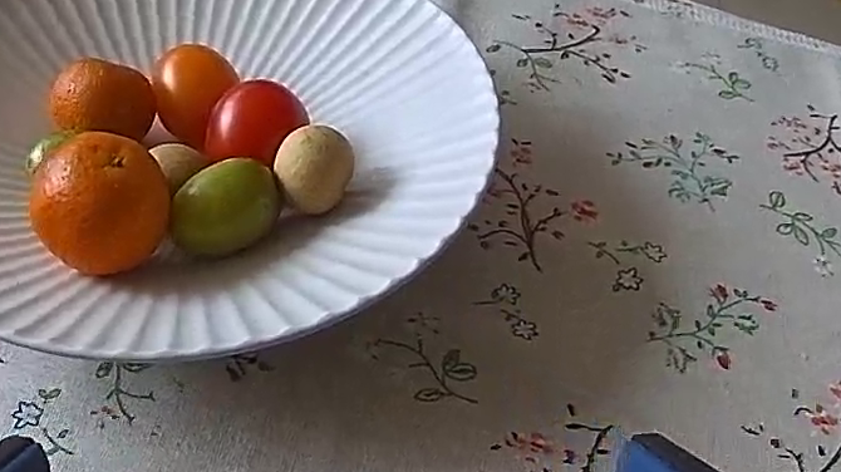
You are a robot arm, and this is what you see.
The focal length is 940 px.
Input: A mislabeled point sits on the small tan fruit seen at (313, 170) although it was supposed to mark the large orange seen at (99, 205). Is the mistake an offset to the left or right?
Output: Right.
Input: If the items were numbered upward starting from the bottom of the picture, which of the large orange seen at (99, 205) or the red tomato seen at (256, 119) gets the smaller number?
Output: The large orange.
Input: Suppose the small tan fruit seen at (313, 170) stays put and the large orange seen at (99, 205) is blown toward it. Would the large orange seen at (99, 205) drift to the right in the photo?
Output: Yes.
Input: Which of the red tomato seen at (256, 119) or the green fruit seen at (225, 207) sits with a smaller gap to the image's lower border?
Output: The green fruit.
